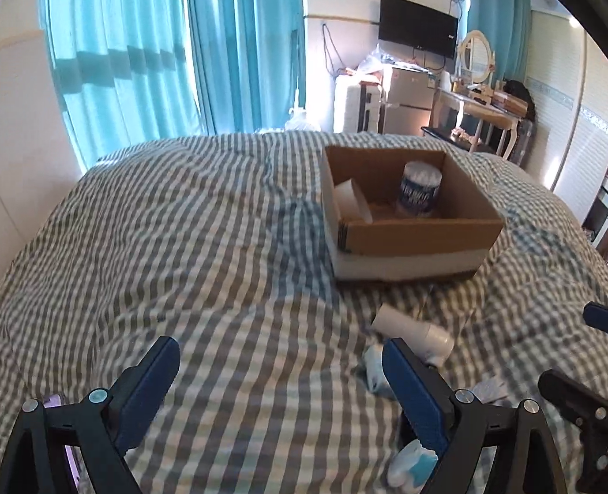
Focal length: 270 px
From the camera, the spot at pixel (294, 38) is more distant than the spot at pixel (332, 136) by 108.6 cm.
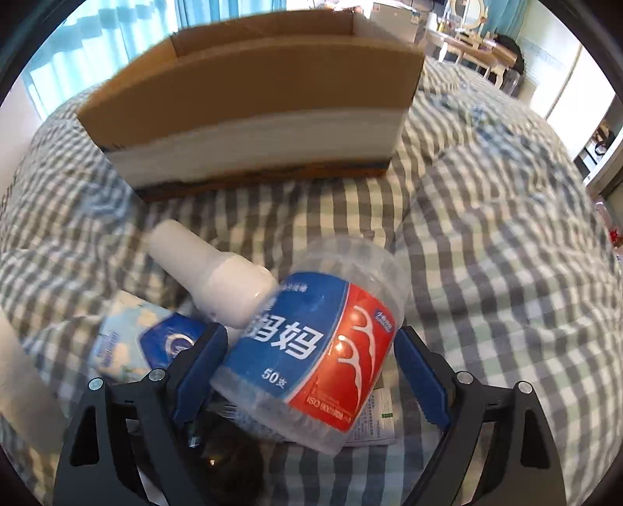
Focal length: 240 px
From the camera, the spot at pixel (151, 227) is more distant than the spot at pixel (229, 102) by 6.2 cm.
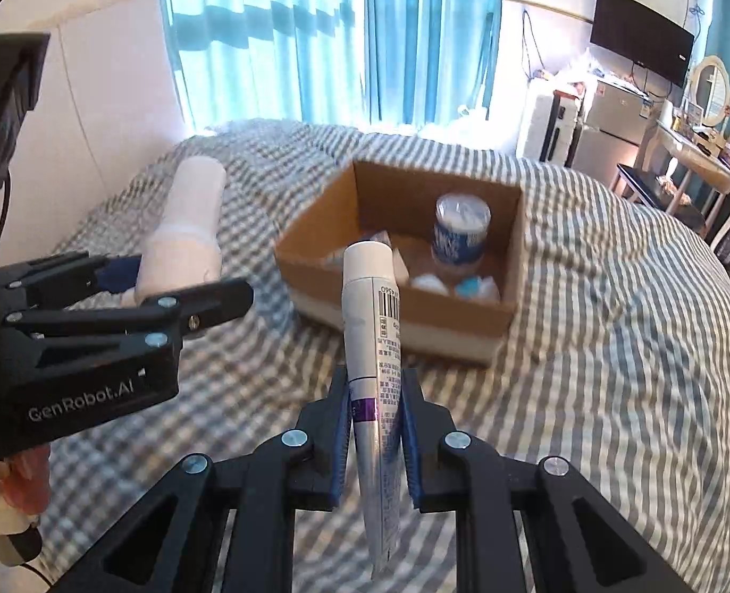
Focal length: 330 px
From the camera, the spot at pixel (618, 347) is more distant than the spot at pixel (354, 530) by 7.2 cm.
